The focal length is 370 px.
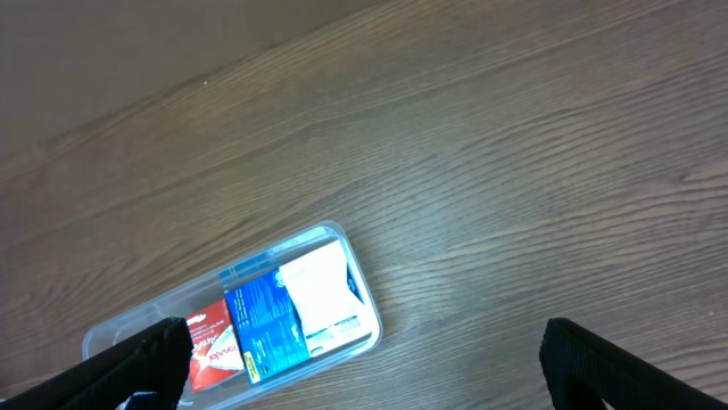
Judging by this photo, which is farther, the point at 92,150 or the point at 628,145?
the point at 92,150

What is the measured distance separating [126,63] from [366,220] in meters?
0.413

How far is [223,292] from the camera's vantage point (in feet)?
1.606

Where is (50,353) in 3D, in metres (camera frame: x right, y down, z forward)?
(-0.447, 0.216, 0.527)

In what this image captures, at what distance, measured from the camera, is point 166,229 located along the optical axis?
53.3cm

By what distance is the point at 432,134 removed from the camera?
1.570 feet

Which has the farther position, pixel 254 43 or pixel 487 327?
pixel 254 43

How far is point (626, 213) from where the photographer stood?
16.05 inches

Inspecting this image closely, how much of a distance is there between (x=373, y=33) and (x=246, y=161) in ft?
0.857

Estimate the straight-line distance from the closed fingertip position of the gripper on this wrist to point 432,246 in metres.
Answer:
0.362

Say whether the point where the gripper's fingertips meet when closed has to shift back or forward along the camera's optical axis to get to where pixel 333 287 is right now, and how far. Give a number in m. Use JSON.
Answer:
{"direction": "forward", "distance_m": 0.321}

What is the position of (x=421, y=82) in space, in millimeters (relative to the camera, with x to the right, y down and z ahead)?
(82, -164, 499)

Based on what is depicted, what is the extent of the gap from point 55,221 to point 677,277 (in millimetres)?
844

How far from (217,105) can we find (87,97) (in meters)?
0.205

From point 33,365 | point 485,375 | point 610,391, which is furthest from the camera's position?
point 33,365

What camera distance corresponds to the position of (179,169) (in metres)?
0.553

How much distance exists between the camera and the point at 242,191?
0.520 meters

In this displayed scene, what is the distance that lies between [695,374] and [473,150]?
0.317m

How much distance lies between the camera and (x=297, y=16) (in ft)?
1.738

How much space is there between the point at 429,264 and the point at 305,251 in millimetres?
157

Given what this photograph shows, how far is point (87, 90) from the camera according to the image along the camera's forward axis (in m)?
0.554

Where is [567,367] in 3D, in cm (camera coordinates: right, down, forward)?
(4.7, 3.7, 8.2)

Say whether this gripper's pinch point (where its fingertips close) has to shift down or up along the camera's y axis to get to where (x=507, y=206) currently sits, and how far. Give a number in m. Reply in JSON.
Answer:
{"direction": "up", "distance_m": 0.031}

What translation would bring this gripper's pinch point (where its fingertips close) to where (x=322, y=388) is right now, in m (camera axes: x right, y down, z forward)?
(-0.045, 0.185, 0.341)

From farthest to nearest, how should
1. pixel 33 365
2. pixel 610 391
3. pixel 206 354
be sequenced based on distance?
pixel 33 365 → pixel 206 354 → pixel 610 391

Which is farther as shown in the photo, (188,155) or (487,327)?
(188,155)

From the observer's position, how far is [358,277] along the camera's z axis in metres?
0.416
